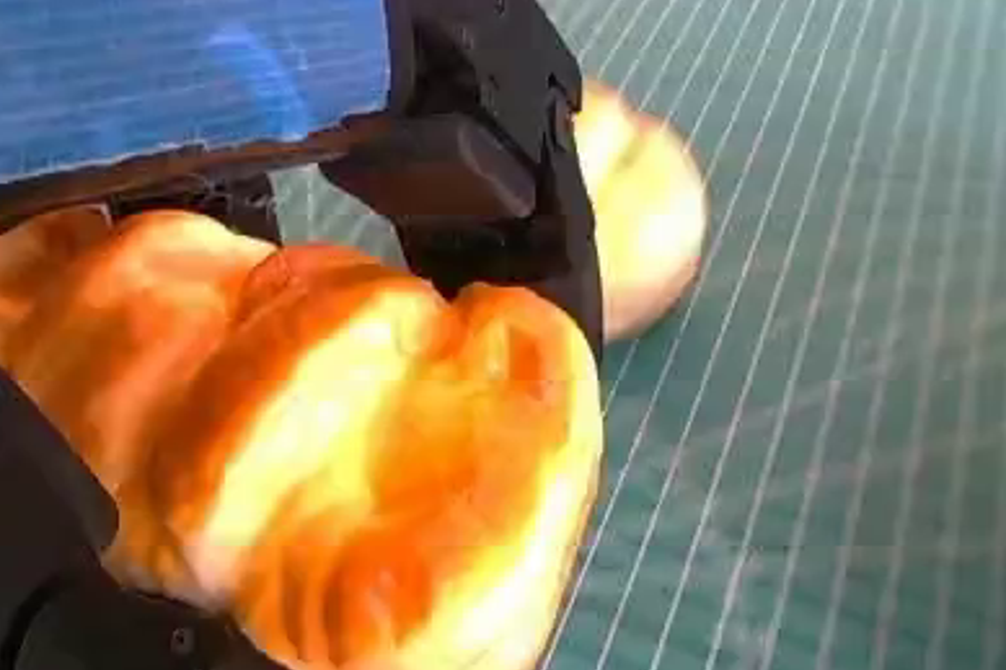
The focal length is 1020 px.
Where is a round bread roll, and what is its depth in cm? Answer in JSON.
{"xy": [640, 169], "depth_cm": 24.4}
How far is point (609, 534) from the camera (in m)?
0.220
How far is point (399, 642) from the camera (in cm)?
11.0
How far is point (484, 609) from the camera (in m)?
0.111
